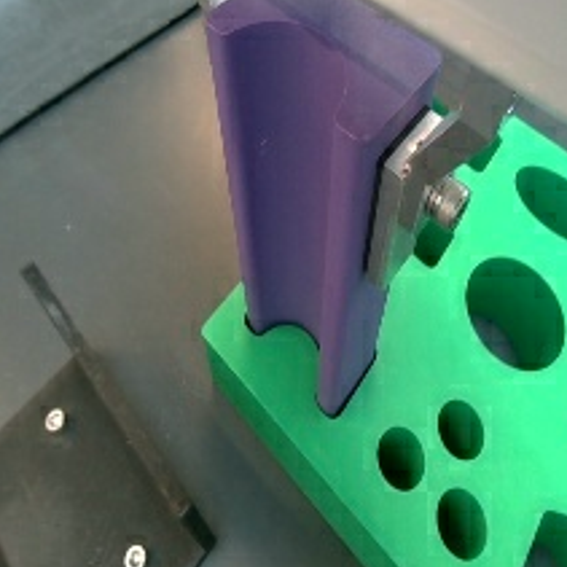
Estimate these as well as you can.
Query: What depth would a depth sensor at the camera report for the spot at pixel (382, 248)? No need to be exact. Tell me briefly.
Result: Close to 0.12 metres.
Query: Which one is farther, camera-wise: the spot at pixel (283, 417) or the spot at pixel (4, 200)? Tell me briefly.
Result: Farther: the spot at pixel (4, 200)
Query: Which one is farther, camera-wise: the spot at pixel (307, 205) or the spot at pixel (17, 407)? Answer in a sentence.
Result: I think the spot at pixel (17, 407).
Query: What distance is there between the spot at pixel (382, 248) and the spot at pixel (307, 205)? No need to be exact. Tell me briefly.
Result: Estimated: 0.04 metres.
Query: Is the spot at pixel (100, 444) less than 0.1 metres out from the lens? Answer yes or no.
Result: no
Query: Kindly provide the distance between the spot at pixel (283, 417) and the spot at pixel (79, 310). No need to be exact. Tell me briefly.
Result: Approximately 0.15 metres.
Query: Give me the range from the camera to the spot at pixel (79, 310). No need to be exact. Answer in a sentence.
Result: That's 0.27 metres.
